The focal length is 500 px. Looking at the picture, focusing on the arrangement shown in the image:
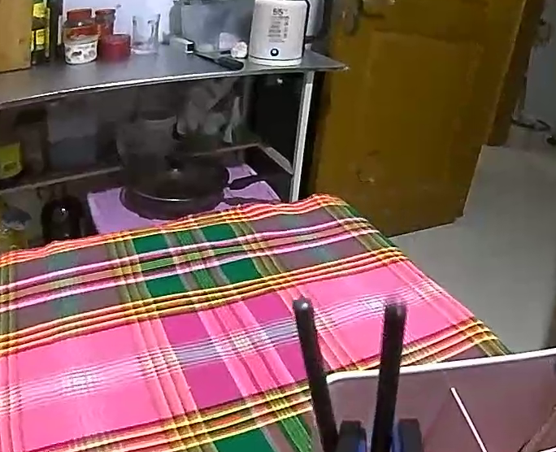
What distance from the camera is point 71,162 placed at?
141.6cm

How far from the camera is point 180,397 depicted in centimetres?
35.4

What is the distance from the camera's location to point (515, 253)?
1941 mm

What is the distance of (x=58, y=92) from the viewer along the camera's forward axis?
1.020 m

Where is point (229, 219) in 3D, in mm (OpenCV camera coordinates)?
(-58, -8, 597)

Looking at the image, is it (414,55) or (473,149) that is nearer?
(414,55)

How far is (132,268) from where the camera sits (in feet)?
1.633

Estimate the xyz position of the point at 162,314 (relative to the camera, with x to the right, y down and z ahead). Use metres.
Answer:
(-0.105, 0.076, 0.439)

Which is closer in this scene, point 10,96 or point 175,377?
point 175,377

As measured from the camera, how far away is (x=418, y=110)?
169.5 cm

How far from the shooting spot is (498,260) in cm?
187.1

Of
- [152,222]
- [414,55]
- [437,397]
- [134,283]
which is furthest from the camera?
[414,55]

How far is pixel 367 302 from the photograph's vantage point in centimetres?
46.3

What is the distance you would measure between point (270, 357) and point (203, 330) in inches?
2.60

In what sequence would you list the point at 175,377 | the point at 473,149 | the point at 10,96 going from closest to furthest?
1. the point at 175,377
2. the point at 10,96
3. the point at 473,149

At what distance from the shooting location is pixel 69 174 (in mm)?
1399

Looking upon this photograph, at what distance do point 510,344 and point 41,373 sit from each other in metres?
1.441

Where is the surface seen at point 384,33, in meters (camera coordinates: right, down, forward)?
(0.306, -0.607, 1.459)

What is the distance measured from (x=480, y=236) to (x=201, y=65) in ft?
4.613

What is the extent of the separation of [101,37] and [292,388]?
1296 mm

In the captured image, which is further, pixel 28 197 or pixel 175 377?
pixel 28 197

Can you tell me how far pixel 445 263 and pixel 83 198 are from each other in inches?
51.53

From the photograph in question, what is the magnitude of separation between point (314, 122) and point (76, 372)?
129.7 centimetres
